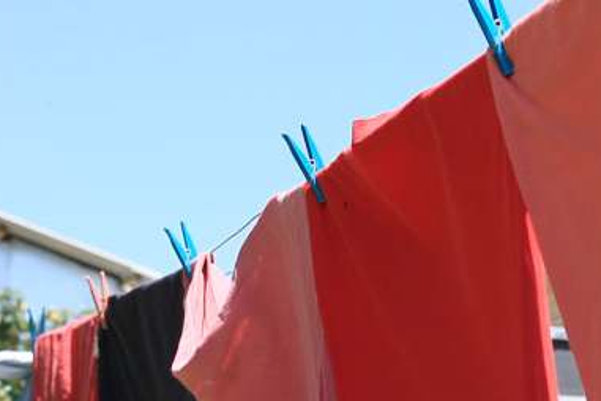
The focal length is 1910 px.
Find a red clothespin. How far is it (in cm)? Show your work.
Position in the image: (101, 297)
Opposite edges: (100, 272), (103, 329)
Apparent span = √((103 - 100)² + (329 - 272)²) = 57 px
Actual span ≈ 7.2 cm
Distance from the camera = focal length · actual span / apparent span = 1910 · 7.2 / 57 = 241.3 cm
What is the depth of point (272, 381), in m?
2.06
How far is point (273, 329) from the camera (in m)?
2.07
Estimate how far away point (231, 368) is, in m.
2.06
